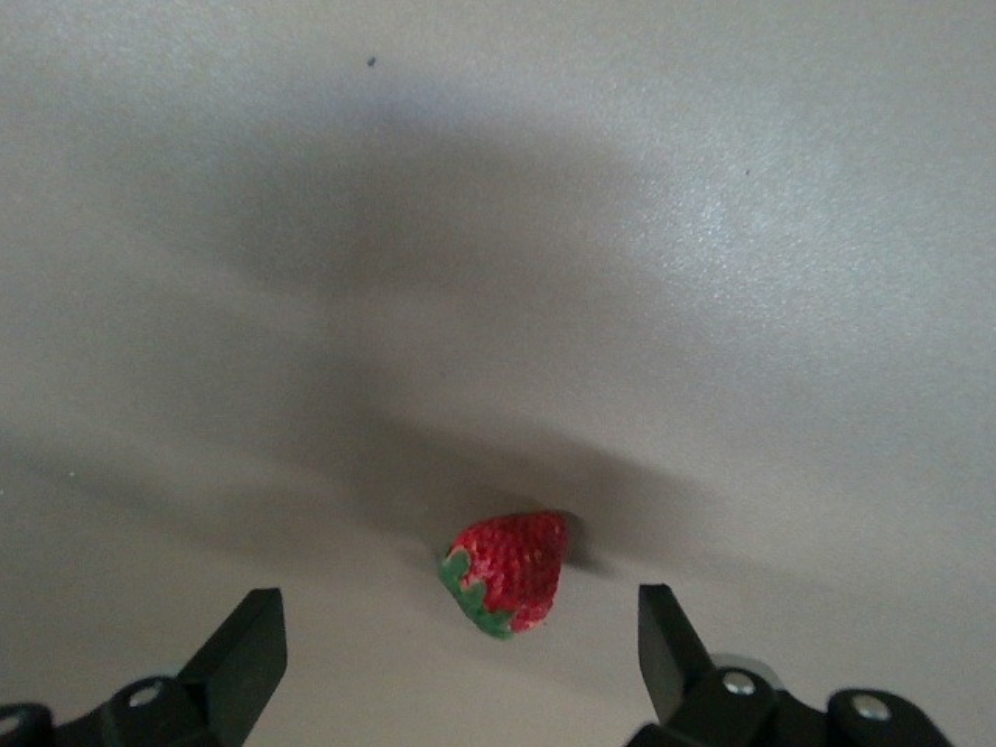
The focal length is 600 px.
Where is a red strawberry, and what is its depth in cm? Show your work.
Location: (500, 568)
Edges: (503, 517), (503, 637)
Apparent size = 637 - 517 = 120 px
Real size ≈ 3.1 cm
Depth = focal length × real size / apparent size = 600 × 3.1 / 120 = 15.5 cm
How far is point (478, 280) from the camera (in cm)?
15.7
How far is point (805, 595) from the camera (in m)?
0.173
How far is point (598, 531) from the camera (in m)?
0.174
